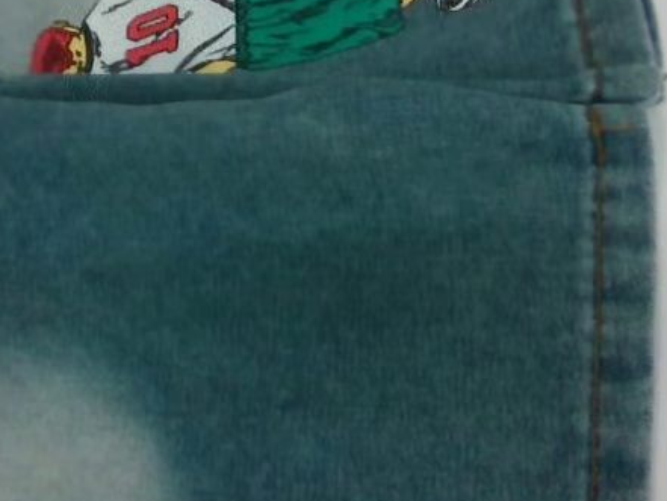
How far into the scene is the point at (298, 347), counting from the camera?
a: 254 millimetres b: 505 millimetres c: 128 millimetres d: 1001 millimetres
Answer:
a
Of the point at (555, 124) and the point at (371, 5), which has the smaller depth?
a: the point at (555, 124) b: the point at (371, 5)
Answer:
a
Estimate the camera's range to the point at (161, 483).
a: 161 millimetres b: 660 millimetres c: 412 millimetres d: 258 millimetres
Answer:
d
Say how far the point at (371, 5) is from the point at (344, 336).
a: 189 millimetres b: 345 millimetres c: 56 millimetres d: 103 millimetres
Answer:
d
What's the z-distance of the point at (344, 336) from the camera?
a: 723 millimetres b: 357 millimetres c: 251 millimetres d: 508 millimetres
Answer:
c
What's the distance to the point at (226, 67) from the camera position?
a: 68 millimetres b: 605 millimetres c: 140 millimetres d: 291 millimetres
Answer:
d
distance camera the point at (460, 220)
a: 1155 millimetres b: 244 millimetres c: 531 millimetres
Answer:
b
